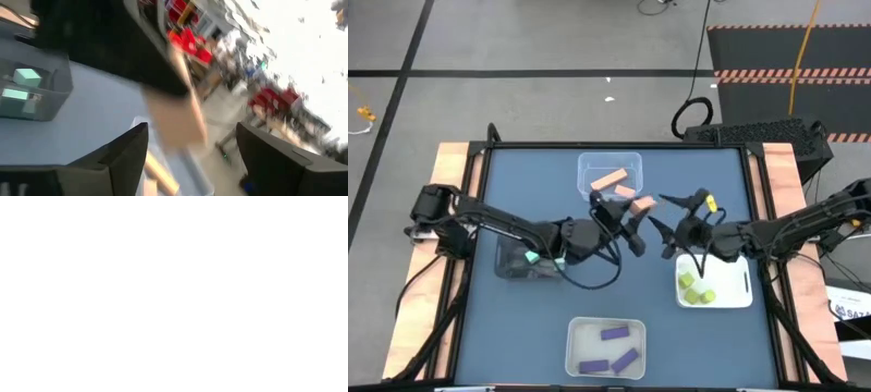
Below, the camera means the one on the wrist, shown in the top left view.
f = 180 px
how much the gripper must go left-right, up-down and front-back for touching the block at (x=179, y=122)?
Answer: 8 mm to the left, 5 mm up, 1 mm back
